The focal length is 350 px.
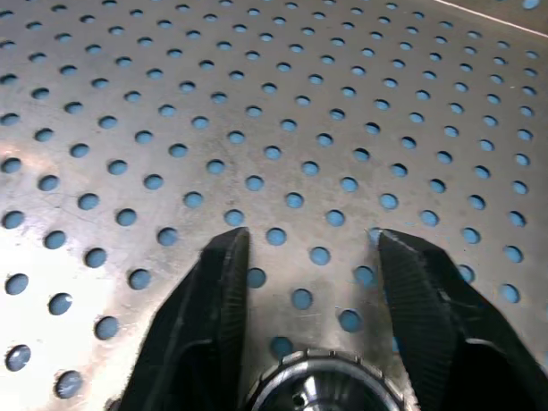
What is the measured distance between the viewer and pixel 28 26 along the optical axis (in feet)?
0.504

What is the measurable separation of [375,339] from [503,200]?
0.077 metres

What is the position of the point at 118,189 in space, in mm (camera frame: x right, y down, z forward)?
(-52, -5, 116)

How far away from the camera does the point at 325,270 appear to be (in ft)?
0.360

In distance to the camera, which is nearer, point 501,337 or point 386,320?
point 501,337

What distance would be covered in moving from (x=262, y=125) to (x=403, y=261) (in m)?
0.075

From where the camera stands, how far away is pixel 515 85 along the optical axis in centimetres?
16.8

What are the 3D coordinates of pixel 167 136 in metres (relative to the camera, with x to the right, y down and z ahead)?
(-0.039, -0.026, 0.129)

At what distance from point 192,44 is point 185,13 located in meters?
0.023

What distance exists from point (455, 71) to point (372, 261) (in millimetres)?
113

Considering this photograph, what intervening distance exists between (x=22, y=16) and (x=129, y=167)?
0.333 ft

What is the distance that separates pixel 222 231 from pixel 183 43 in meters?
0.095

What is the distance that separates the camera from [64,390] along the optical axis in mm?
86

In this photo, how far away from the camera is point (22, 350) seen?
90mm

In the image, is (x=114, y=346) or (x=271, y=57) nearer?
(x=114, y=346)

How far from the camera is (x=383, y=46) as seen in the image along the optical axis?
17.0 cm

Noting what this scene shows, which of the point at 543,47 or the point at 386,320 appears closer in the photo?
the point at 386,320

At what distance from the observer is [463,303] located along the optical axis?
6.6 centimetres

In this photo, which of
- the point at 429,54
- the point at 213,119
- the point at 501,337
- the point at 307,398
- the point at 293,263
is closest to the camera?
the point at 501,337

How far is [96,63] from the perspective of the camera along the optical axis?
5.72 inches

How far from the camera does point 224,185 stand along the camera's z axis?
121mm

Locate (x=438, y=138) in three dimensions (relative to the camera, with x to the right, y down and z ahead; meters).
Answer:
(0.068, -0.027, 0.144)

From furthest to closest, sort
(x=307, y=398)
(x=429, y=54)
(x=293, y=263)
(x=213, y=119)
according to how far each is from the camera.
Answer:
(x=429, y=54)
(x=213, y=119)
(x=293, y=263)
(x=307, y=398)
